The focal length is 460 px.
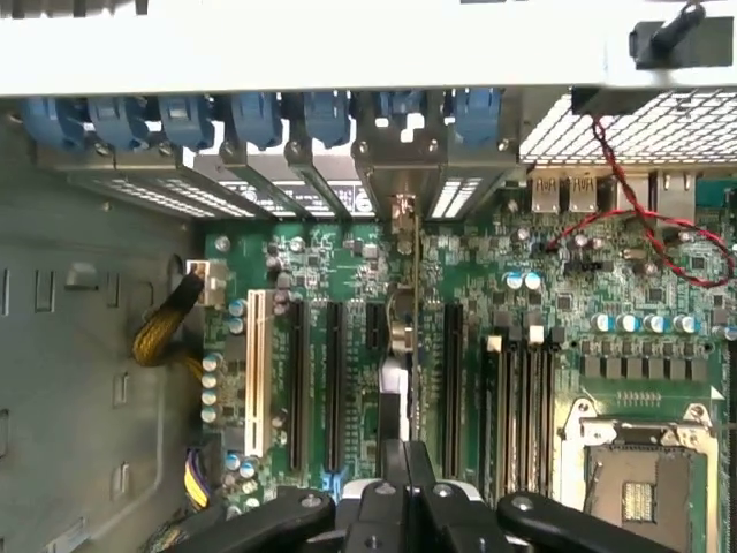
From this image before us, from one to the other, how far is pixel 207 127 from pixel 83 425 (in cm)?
12.2

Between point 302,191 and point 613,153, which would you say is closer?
point 613,153

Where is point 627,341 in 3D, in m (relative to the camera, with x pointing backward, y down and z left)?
(-0.232, 0.031, -0.134)

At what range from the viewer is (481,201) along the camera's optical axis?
0.620ft

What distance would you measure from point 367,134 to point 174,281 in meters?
0.149

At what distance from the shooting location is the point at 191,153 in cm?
14.2

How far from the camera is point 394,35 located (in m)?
0.091

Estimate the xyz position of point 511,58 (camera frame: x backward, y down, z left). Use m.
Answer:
(-0.090, -0.045, -0.029)

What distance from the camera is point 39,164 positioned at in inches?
5.62

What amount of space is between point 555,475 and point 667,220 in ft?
0.455

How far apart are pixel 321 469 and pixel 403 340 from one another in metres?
0.110

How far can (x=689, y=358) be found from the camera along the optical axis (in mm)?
229

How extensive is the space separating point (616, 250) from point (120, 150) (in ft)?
0.748

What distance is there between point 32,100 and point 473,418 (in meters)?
0.224

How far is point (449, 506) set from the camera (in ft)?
0.302

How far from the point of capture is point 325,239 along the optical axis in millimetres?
247

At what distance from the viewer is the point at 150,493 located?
213 millimetres

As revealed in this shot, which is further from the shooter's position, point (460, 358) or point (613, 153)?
point (460, 358)

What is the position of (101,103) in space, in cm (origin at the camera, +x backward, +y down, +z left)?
(-12.3, -4.9, 7.3)

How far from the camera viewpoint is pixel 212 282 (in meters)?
0.230

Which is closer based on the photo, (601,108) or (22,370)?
(601,108)

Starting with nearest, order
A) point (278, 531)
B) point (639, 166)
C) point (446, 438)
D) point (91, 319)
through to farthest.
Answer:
point (278, 531) < point (91, 319) < point (639, 166) < point (446, 438)

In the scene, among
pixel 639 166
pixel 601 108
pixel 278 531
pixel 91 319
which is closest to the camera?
pixel 278 531
